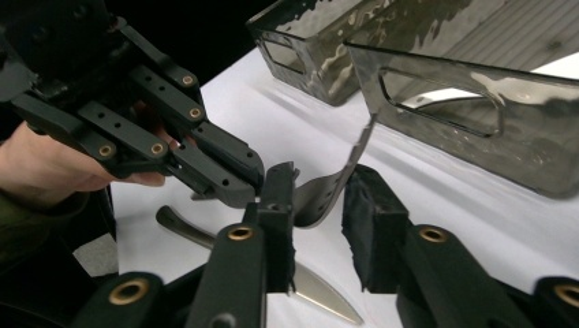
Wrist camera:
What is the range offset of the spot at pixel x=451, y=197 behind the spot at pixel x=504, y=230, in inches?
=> Looks like 1.0 inches.
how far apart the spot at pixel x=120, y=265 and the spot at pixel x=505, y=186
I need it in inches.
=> 12.7 inches or so.
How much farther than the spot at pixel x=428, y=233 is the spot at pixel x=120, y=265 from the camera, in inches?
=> Just about 8.4 inches.
